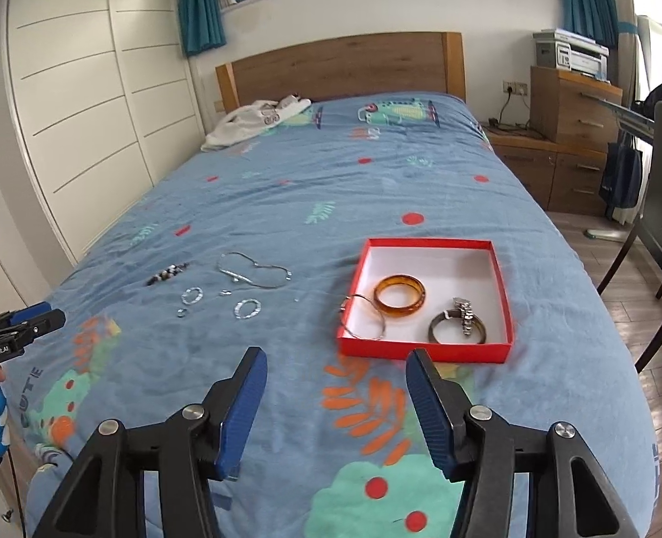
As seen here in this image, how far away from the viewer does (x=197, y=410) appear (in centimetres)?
7.1

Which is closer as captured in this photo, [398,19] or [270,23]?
[398,19]

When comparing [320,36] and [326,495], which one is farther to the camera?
[320,36]

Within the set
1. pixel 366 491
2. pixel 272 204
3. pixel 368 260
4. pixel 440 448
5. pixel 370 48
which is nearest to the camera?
pixel 440 448

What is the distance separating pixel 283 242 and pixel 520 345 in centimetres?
44.5

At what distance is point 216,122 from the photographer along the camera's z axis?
1.98 meters

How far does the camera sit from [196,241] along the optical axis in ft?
2.10

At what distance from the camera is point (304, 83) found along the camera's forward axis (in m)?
1.63

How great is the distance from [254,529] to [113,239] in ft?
3.09

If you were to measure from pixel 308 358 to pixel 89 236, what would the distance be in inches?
55.40

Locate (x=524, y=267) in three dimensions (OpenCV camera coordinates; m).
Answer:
(0.312, -0.004, 0.418)

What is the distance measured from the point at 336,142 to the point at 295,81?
3.022 feet

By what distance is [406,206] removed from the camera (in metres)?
0.64

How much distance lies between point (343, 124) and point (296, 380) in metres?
1.27

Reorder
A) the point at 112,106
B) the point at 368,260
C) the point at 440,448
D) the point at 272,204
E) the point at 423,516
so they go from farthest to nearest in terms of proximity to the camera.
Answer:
the point at 112,106, the point at 272,204, the point at 368,260, the point at 423,516, the point at 440,448

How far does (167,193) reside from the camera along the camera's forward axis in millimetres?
1015

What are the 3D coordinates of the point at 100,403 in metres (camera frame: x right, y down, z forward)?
(-0.366, 0.209, 0.337)

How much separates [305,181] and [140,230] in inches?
20.52

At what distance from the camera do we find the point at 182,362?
387 mm

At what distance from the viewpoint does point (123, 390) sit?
358mm

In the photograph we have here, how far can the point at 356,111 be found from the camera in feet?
4.38

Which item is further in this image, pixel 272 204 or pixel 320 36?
pixel 320 36

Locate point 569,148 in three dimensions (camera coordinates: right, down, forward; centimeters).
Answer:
(129.7, -67.3, 117.2)
